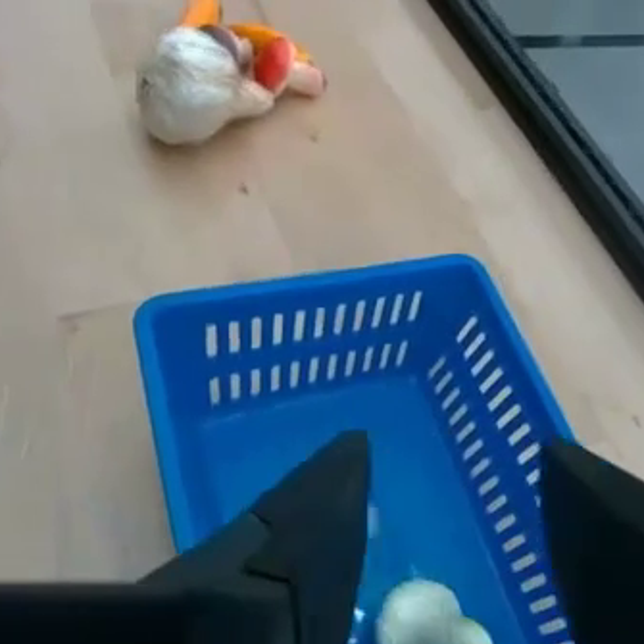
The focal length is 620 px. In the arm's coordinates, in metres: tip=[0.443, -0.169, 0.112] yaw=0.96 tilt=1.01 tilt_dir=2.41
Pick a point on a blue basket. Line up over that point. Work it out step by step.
Blue basket: pixel (285, 416)
Spot straight below the gripper: (375, 597)
Gap right in the image ≈ -0.033 m
Gap up in the image ≈ 0.064 m
Image right, in the arm's axes = (cos(yaw), sin(yaw)) = (cos(0.96), sin(0.96)) = (0.574, 0.819)
Image up, in the arm's axes = (-sin(yaw), cos(yaw)) = (-0.819, 0.574)
Move = gap right · image right + gap up · image up = -0.033 · (0.574, 0.819) + 0.064 · (-0.819, 0.574) = (-0.071, 0.010) m
New position = tip + move = (0.443, -0.169) + (-0.071, 0.010) = (0.372, -0.159) m
Distance to move = √((-0.071)² + 0.010²) = 0.072 m
Lined up to begin with (within 0.02 m)? 0.072 ≥ 0.02, so no
